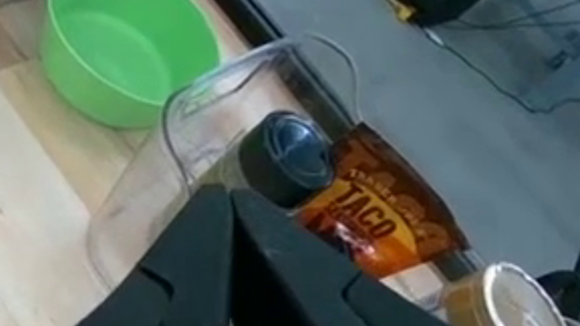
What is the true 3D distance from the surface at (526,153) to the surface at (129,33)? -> 2.72 meters
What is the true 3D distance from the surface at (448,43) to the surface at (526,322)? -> 2.86 meters
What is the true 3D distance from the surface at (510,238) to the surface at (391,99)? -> 0.62 meters
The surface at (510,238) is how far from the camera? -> 2.47 meters
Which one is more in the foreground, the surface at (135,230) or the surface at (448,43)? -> The surface at (135,230)
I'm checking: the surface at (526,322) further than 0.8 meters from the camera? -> No
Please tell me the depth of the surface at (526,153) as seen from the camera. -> 2.94 meters
